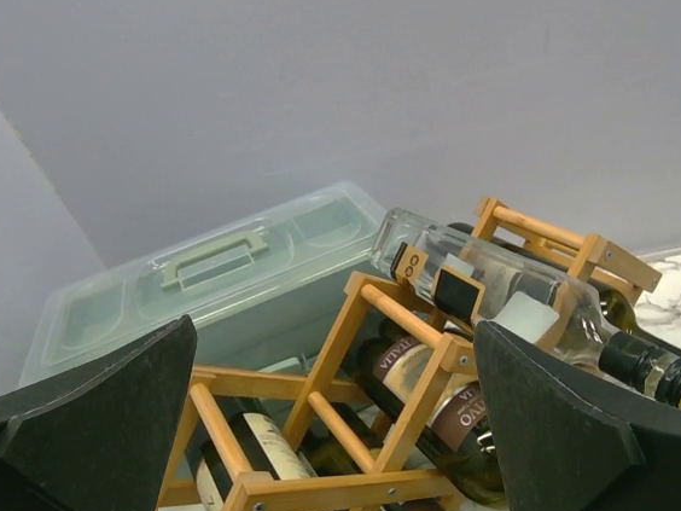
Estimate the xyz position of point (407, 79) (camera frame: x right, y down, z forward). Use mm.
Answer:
(81, -213, 576)

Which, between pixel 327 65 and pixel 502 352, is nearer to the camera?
pixel 502 352

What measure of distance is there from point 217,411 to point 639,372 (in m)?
0.263

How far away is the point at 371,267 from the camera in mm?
486

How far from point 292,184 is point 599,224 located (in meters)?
0.442

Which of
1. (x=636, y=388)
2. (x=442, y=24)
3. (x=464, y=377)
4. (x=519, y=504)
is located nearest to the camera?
(x=519, y=504)

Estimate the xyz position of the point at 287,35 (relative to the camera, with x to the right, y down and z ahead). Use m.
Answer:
(-0.060, -0.253, 0.554)

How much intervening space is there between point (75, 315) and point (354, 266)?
0.301 metres

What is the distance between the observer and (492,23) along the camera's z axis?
541mm

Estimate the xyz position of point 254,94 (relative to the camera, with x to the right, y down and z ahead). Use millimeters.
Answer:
(-106, -197, 590)

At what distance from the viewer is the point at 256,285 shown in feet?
1.567

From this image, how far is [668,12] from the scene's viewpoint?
0.527 meters

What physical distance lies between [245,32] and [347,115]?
0.493ft

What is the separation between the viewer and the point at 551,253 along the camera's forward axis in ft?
1.340

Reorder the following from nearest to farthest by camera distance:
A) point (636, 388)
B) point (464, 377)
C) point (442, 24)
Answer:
point (636, 388) → point (464, 377) → point (442, 24)

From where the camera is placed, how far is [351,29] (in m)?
0.549

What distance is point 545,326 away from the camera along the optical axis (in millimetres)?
303

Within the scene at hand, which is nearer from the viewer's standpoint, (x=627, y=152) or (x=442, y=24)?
(x=442, y=24)

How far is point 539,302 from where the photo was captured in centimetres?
30.7

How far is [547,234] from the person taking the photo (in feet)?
1.282

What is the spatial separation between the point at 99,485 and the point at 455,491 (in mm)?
321

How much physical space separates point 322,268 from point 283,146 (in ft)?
0.721

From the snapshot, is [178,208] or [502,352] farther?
[178,208]
